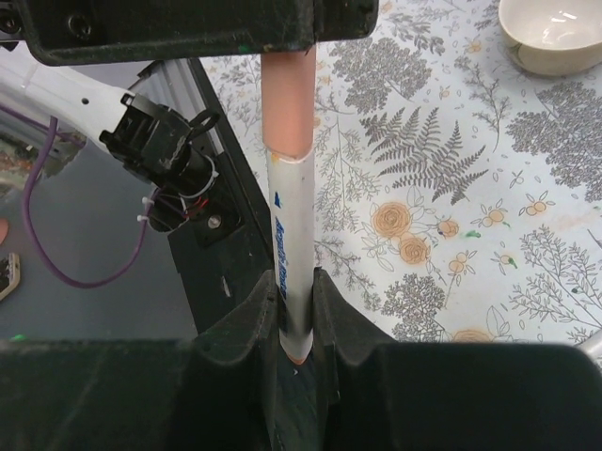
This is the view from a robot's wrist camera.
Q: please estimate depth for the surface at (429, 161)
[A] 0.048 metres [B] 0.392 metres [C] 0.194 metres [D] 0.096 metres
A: B
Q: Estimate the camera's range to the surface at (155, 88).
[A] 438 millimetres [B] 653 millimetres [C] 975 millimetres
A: B
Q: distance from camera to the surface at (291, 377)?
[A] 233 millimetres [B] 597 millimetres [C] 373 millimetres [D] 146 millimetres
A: C
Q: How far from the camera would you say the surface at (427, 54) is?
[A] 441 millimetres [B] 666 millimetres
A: A
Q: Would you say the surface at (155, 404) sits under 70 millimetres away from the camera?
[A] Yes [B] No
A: A
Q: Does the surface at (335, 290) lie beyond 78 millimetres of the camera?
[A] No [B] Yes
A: B
